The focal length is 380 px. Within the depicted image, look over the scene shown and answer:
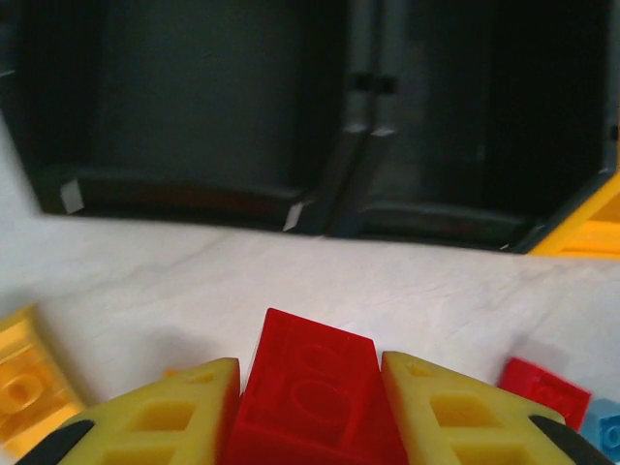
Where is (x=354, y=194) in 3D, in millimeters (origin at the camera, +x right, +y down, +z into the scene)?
(21, -17, 161)

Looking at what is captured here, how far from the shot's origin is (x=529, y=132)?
0.211 m

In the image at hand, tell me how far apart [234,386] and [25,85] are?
4.71 inches

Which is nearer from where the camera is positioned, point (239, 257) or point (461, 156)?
point (239, 257)

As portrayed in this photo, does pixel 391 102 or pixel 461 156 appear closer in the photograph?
pixel 391 102

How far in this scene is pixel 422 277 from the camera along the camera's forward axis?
0.230 meters

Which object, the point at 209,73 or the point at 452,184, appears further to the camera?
the point at 452,184

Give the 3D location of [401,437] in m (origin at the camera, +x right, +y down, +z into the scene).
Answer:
(0.018, 0.038, 0.071)

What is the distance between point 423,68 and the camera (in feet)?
0.752

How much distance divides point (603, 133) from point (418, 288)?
0.118 metres

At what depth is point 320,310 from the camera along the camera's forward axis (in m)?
0.213

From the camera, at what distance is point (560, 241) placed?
0.206m

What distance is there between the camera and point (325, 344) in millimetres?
90

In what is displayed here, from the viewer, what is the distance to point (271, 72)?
0.205 metres

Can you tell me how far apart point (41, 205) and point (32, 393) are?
80 millimetres

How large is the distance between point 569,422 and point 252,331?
0.202 metres

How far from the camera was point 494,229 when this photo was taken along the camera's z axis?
0.642ft
